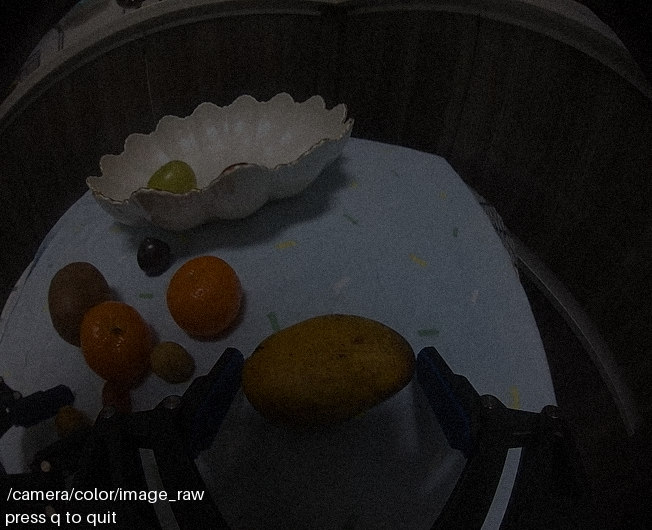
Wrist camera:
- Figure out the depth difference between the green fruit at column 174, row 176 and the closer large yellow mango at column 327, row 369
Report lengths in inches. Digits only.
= 3.0
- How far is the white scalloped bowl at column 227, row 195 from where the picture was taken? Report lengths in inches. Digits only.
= 5.5
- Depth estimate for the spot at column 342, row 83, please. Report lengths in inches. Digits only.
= 18.6
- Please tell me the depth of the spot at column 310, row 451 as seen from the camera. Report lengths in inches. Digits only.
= 3.8
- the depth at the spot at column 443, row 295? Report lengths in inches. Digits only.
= 6.1
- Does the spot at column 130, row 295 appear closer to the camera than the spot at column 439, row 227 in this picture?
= yes
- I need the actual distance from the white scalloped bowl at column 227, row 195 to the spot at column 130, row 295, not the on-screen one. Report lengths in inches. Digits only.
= 4.2
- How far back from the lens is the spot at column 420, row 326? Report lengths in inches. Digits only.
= 5.5
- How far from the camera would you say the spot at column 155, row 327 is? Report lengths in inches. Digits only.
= 5.2
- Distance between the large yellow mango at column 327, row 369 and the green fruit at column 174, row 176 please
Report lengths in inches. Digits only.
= 7.5
